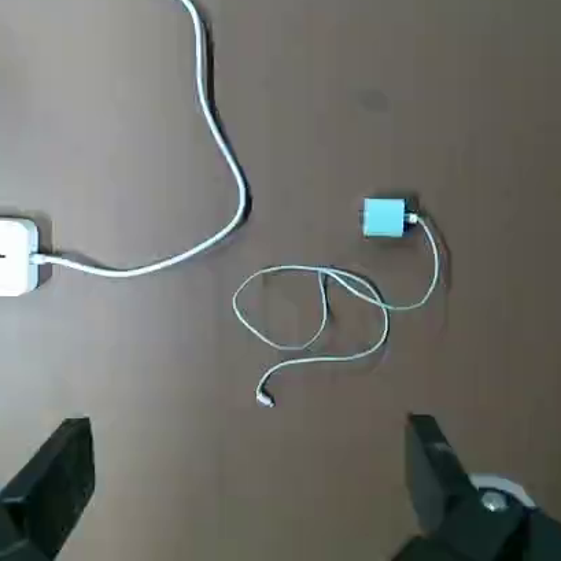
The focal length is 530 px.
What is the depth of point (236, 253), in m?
0.626
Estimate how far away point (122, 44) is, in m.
0.602
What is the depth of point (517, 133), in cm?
60.0
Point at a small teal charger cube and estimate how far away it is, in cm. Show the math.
Location: (383, 211)
Opposite edges: (362, 217), (405, 217)
Apparent size = 405 - 362 = 43 px
True size ≈ 4.7 cm
Depth = focal length · true size / apparent size = 530 · 4.7 / 43 = 57.9 cm
